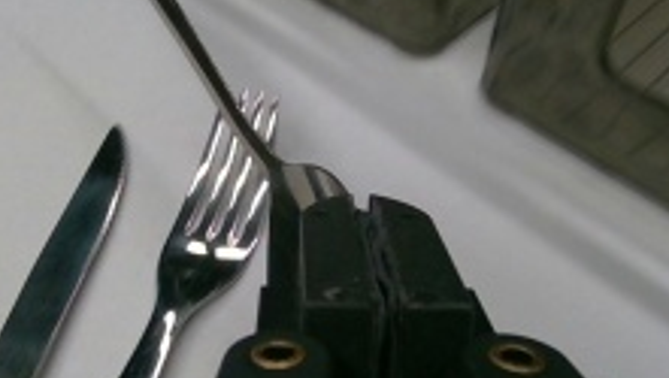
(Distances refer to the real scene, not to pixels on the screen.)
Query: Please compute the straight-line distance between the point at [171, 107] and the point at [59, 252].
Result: Around 0.063 metres
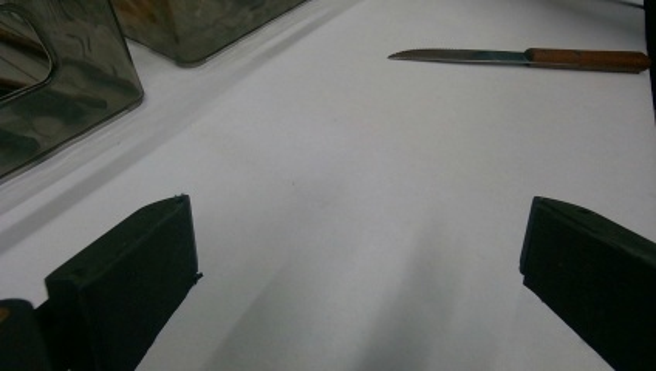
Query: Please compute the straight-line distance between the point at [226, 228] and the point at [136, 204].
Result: Around 0.040 metres
